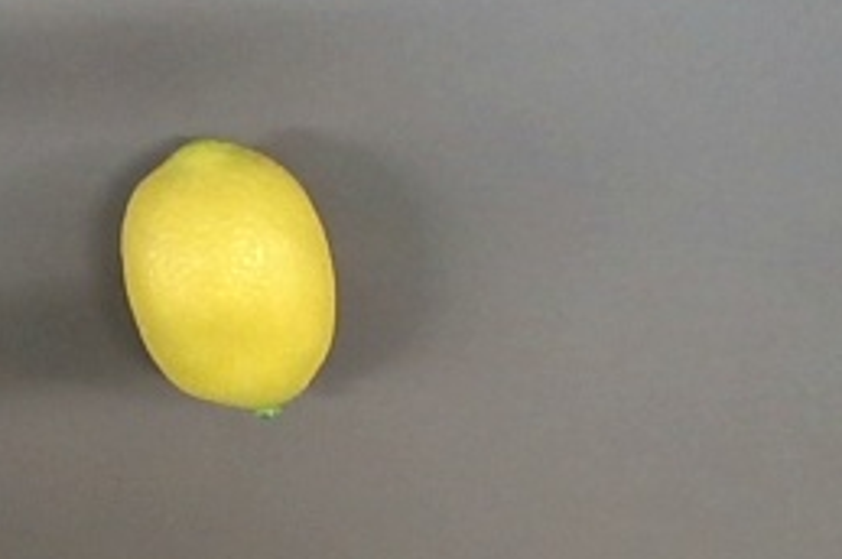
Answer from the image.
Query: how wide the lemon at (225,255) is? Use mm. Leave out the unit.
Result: 64
